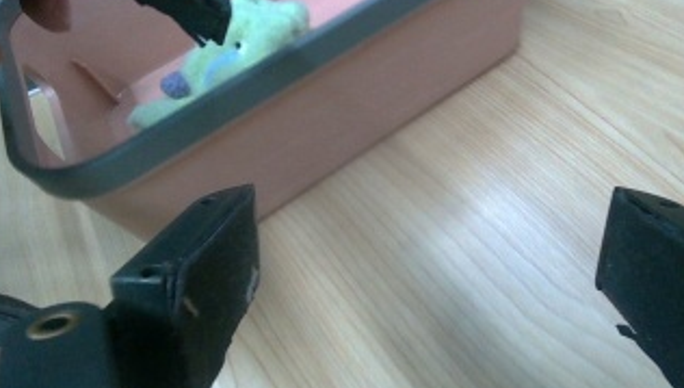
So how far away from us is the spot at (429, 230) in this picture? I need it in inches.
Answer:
8.9
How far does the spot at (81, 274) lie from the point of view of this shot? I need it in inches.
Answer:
10.6
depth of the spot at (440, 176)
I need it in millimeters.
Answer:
240
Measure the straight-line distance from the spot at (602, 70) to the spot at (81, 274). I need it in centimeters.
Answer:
31.0
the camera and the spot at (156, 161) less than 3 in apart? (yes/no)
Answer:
No.
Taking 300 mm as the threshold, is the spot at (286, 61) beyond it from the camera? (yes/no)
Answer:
No.
